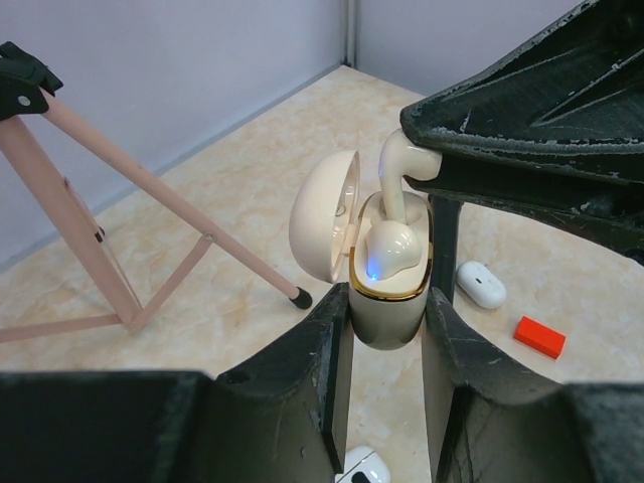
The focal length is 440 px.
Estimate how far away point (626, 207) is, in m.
0.13
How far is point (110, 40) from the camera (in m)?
0.53
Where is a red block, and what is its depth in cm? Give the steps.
Location: (533, 334)
Opposite edges: (517, 326), (562, 348)
Size in the image = √((562 − 517)² + (348 − 326)²) = 50 px
True size ≈ 5.2 cm
Depth = focal length × true size ÷ size in the image = 440 × 5.2 ÷ 50 = 45.8 cm
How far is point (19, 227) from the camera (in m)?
0.52
